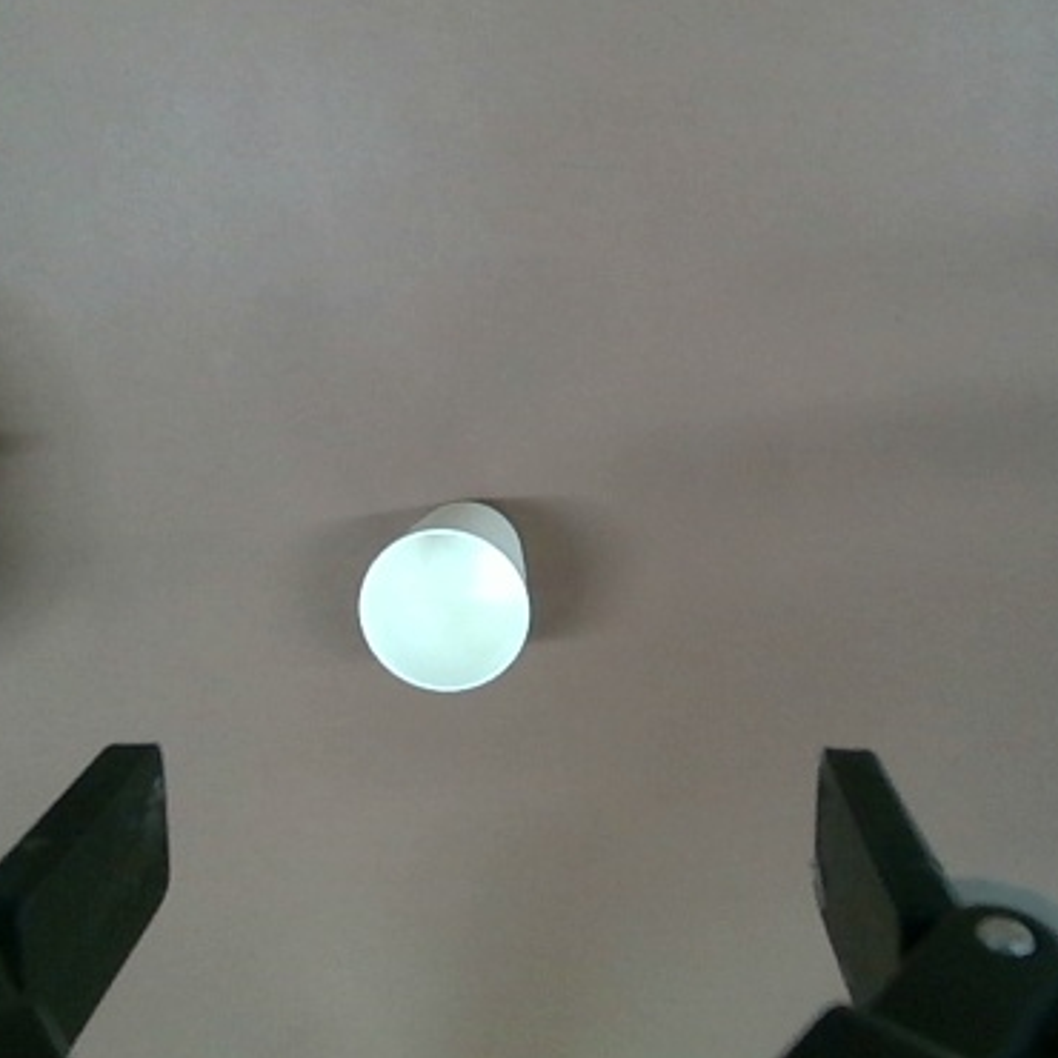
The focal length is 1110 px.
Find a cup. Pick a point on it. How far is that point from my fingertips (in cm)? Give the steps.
Where the fingertips would meet: at (491, 809), depth: about 16.4 cm
Cup: at (447, 607), depth: about 51.0 cm
Forward = object depth - fingertip depth = 51.0 - 16.4 = 34.6 cm
Right of the fingertips: about -4.2 cm
Down from the fingertips: about 3.8 cm
Distance = sqrt(forward^2 + right^2 + down^2) = sqrt(34.6^2 + (-4.2)^2 + 3.8^2) = 35.1 cm
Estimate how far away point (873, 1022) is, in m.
0.086
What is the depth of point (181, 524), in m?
0.583
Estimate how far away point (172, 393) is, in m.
0.570
